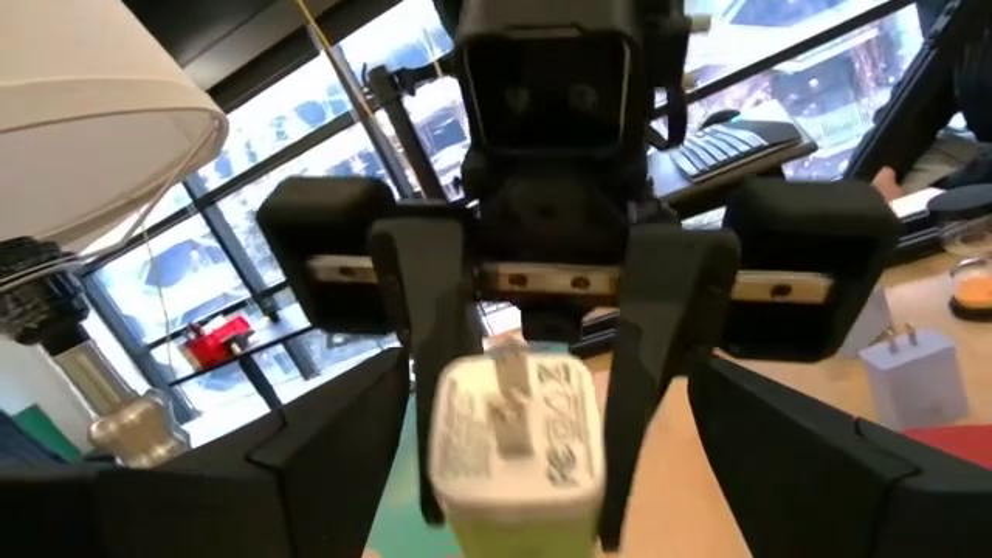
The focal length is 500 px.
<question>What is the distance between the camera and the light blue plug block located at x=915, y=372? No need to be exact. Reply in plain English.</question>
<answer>The light blue plug block located at x=915, y=372 lies at roughly 32 cm from the camera.</answer>
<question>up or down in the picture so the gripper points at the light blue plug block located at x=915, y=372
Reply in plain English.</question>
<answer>To line up on the light blue plug block located at x=915, y=372, the camera view shows the gripper should go down.</answer>
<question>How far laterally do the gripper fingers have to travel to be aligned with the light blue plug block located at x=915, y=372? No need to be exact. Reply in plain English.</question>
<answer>To line the gripper up with the light blue plug block located at x=915, y=372, it needs to move 26 cm right.</answer>
